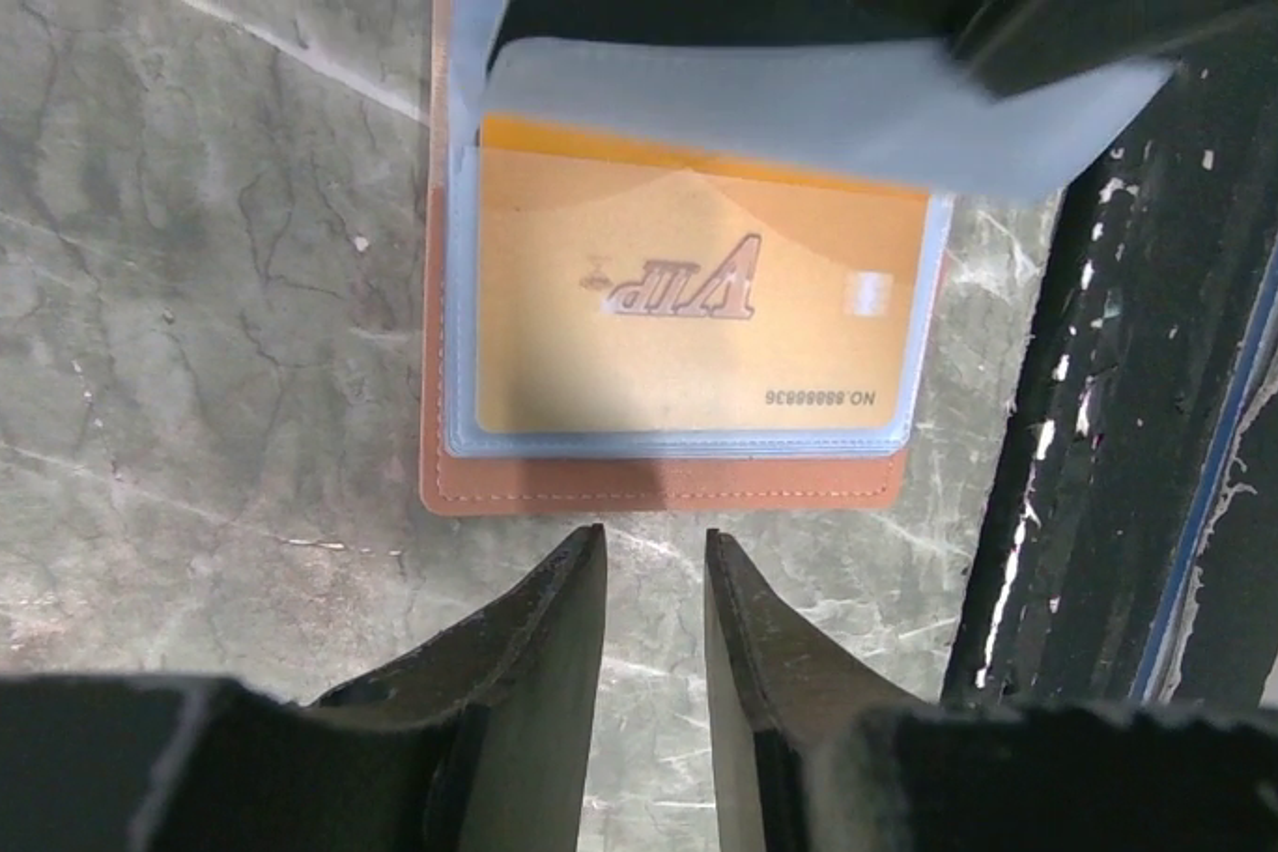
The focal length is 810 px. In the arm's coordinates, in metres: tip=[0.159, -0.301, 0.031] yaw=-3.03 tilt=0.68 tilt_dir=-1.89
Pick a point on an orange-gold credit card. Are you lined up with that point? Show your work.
Orange-gold credit card: at (709, 284)
Spot straight below the gripper: (632, 518)
Offset right in the image ≈ 0.012 m
Offset up in the image ≈ 0.047 m
Image right, in the arm's axes = (cos(yaw), sin(yaw)) = (cos(-3.03), sin(-3.03)) = (-0.994, -0.111)
Image up, in the arm's axes = (-sin(yaw), cos(yaw)) = (0.111, -0.994)
Move = offset right · image right + offset up · image up = 0.012 · (-0.994, -0.111) + 0.047 · (0.111, -0.994) = (-0.007, -0.048) m
New position = tip + move = (0.159, -0.301) + (-0.007, -0.048) = (0.152, -0.349) m
Length of the move = √((-0.007)² + (-0.048)²) = 0.049 m
Lined up (within 0.02 m)? 0.049 ≥ 0.02, so no
